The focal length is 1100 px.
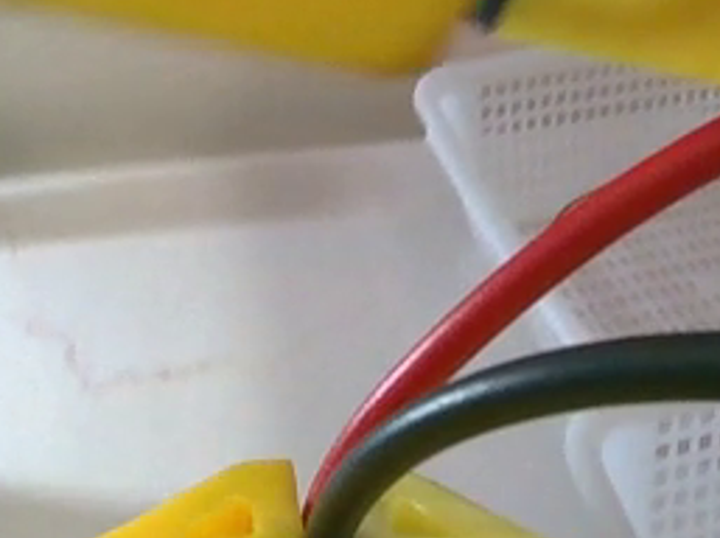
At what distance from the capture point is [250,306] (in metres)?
0.671

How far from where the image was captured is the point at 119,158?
83.2 centimetres

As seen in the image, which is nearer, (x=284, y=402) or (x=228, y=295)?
(x=284, y=402)

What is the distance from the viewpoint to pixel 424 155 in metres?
0.785

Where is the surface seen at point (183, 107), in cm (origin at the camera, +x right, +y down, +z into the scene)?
(-13.2, -12.1, 81.2)

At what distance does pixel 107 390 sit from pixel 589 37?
0.495 m

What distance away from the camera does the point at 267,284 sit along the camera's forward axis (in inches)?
26.91

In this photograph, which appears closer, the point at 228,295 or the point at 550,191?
the point at 228,295

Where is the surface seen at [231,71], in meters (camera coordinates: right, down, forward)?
(-0.095, -0.146, 0.798)

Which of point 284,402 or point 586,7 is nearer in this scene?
point 586,7

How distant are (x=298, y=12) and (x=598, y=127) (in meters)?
0.670

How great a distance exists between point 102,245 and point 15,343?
9.4 centimetres

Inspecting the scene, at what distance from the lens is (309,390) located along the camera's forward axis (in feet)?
2.041

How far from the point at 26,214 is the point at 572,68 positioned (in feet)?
1.222

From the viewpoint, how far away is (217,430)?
0.601m

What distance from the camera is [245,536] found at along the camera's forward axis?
0.083 metres

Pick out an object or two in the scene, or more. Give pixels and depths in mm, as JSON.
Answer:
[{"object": "table", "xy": [121, 329], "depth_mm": 656}]

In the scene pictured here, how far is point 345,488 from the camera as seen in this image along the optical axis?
8.0cm
